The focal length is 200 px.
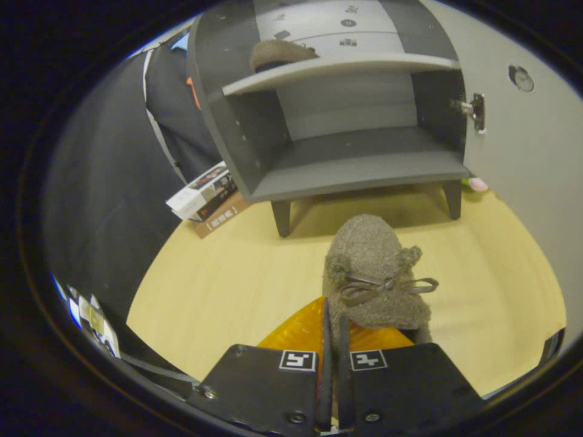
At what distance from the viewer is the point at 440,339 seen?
14.5 centimetres

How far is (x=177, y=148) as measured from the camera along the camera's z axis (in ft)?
2.73

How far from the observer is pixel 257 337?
24.9 centimetres

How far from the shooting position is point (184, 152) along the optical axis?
0.84m

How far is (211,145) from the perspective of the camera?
0.82 m

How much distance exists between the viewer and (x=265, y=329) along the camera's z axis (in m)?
0.26
